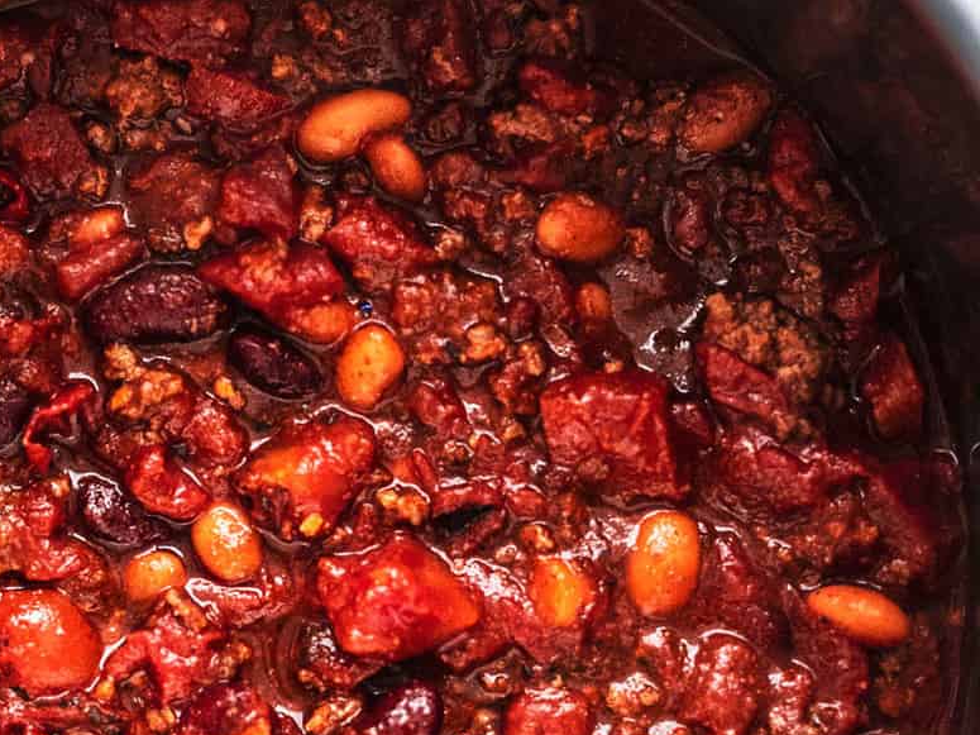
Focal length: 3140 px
Input: Any idea how far the surface at (x=66, y=667) is from the surface at (x=573, y=596)?
Output: 2.8in or so.
Input: Need depth of the kidney bean at (x=153, y=308) from the camera.
Output: 17.0in, roughly.
Input: distance from camera to the diced tomato chunk at (x=396, y=599)?
Output: 16.9in or so.
Input: From the camera, how far is the surface at (x=68, y=41)?
Output: Maybe 17.1in.
Input: Length of the straight line joining the kidney bean at (x=153, y=308) and the diced tomato chunk at (x=396, y=599)?
Output: About 2.1in apart.
Input: Estimate how far from the lens the surface at (x=601, y=247) is.
Output: It's 17.1in away.
Input: Estimate how far from the lens the surface at (x=573, y=596) is.
Output: 17.0in, roughly.
Input: What distance is the surface at (x=66, y=667) from the camera at?
Output: Approximately 17.1in.
